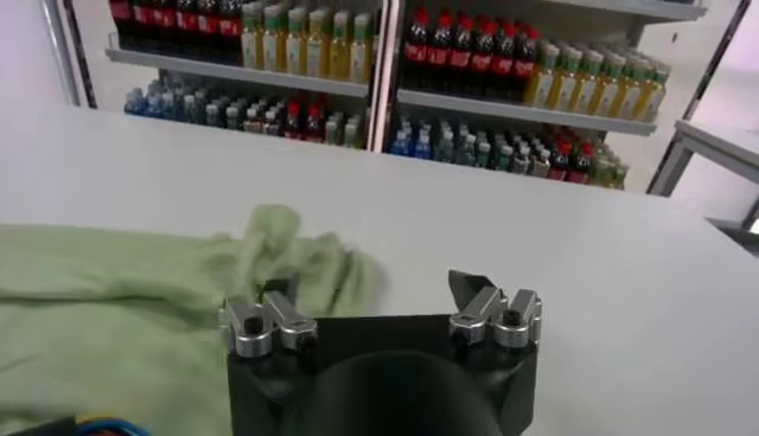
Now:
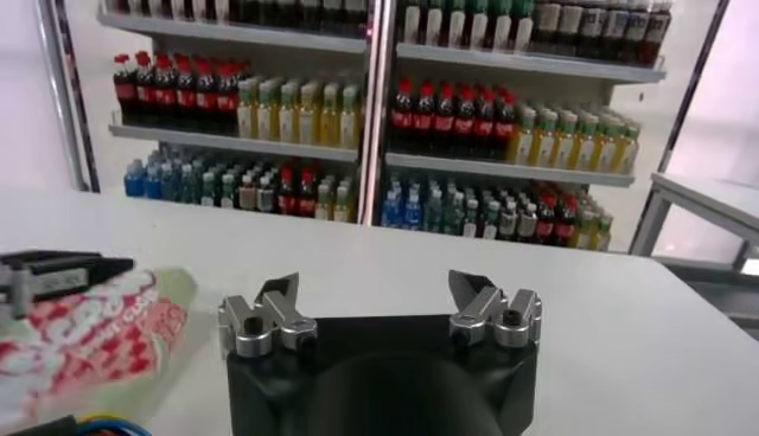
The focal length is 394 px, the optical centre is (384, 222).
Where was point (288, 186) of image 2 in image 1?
[294, 122]
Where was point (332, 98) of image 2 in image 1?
[343, 27]
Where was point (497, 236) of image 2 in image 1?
hidden
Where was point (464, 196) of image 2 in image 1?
[476, 139]
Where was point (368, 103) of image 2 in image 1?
[380, 35]
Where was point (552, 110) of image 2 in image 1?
[576, 49]
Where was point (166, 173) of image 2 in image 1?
[168, 104]
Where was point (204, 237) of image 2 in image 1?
[211, 156]
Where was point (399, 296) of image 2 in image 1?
[416, 221]
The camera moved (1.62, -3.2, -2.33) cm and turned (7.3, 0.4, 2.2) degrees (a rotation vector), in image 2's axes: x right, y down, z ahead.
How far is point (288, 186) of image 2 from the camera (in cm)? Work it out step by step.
Same point in image 1: (294, 122)
Lens distortion: small
With the camera's turn undone = (294, 122) rotated by (-7.3, -0.4, -2.2) degrees = (290, 177)
Shift in y = 177 − 186 = -9 px, too small to triangulate
Depth ≈ 143.9 cm
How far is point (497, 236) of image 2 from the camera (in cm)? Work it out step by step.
Same point in image 1: hidden, so can't triangulate
Depth ≈ 146.0 cm
